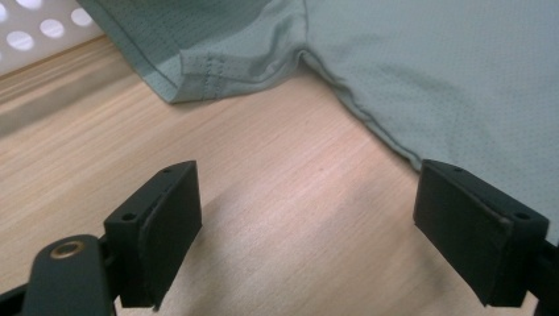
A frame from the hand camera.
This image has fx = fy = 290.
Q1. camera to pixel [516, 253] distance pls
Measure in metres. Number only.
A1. 0.063

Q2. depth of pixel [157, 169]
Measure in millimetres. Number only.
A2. 124

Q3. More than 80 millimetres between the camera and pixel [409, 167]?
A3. yes

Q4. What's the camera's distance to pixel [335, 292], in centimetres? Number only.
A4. 9.9

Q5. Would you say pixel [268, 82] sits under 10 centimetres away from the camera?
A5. no

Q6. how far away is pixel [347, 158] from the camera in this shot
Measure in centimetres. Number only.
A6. 12.9

